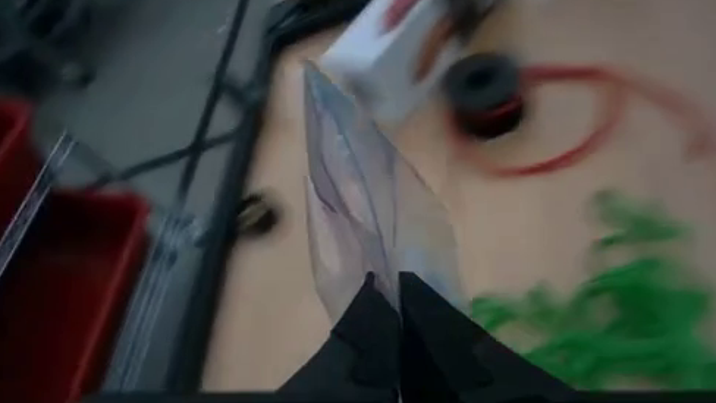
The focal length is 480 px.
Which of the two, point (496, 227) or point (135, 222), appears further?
point (135, 222)

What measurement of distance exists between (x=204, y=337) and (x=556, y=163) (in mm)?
304

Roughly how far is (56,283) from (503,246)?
1189 mm

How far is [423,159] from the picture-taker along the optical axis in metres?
0.394

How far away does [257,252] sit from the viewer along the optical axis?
1.375ft

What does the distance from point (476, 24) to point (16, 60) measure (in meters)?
3.519

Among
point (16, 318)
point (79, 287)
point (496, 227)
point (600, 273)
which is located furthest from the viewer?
point (79, 287)

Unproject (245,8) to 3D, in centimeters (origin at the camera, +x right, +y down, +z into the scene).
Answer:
(-61.2, -105.5, 260.1)

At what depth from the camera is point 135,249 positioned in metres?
1.165

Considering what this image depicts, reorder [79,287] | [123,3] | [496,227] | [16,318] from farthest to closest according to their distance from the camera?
[123,3] > [79,287] > [16,318] > [496,227]

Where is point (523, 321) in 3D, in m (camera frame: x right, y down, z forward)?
(0.098, 0.072, 0.281)

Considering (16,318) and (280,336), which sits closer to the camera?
(280,336)

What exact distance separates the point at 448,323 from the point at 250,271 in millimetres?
351

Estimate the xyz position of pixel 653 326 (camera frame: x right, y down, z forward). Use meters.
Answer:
(0.150, 0.063, 0.237)

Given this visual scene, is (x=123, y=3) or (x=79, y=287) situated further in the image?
(x=123, y=3)

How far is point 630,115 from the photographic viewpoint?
13.01 inches

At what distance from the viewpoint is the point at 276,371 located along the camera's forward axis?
0.340 metres

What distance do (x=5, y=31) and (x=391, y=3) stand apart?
3.289 m

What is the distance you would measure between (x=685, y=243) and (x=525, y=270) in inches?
3.48

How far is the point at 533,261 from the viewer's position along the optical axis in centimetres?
30.2

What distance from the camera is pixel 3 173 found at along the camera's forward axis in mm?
925

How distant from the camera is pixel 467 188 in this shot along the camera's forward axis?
0.358 metres

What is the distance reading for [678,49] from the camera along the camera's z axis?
1.128ft
